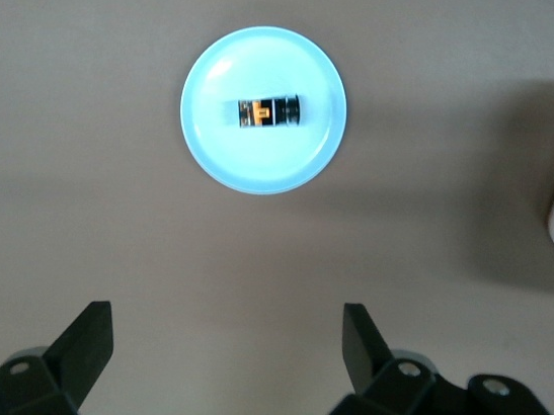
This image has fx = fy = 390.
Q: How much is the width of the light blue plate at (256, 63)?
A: 18.6 cm
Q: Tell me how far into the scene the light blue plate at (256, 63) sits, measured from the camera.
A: 43.9 cm
